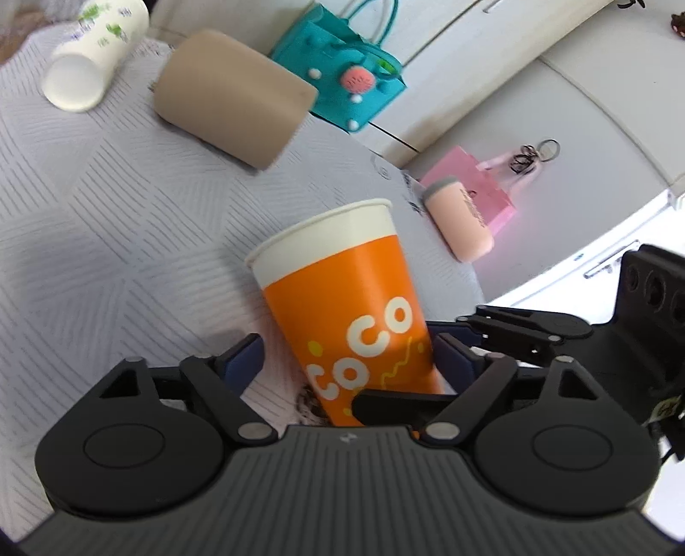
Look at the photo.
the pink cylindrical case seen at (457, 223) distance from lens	39.3 centimetres
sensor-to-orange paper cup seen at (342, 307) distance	12.8 centimetres
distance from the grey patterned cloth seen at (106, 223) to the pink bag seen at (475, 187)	93.2 centimetres
